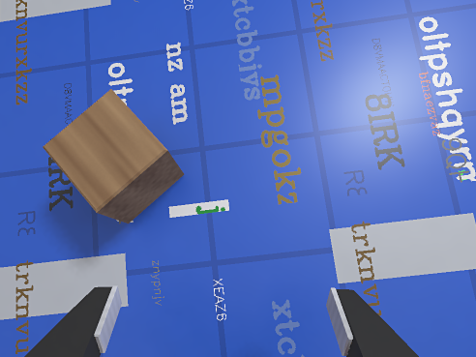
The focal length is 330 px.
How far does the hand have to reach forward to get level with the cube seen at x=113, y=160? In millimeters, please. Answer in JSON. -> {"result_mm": 45}
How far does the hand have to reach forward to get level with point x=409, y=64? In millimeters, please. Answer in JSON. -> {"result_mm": 104}
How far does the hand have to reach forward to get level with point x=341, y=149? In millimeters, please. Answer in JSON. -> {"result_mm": 77}
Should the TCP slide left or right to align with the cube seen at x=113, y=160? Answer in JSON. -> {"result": "left"}
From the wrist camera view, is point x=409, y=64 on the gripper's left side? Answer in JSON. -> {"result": false}
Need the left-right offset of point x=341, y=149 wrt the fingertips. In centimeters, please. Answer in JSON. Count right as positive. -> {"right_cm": 5}
